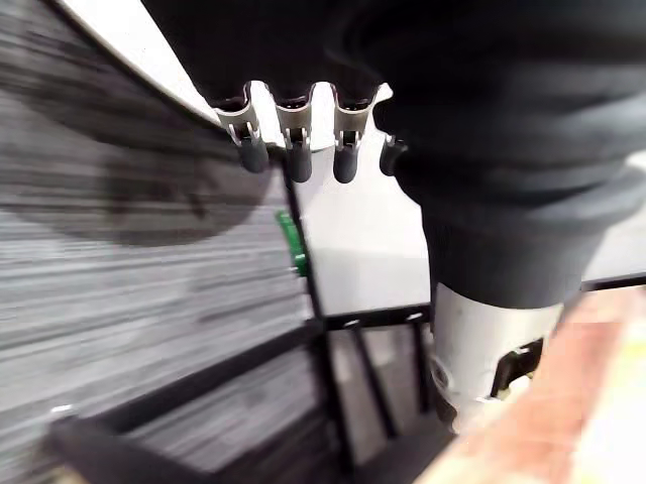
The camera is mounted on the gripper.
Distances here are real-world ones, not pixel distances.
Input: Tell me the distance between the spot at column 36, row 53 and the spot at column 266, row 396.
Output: 87.4 cm
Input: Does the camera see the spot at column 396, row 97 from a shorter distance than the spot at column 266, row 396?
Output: yes
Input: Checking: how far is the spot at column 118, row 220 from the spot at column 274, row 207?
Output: 40.8 cm
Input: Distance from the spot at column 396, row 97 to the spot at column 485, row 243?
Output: 3.9 cm
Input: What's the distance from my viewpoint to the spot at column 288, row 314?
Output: 88.3 cm
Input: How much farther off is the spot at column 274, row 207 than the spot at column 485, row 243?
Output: 85.0 cm
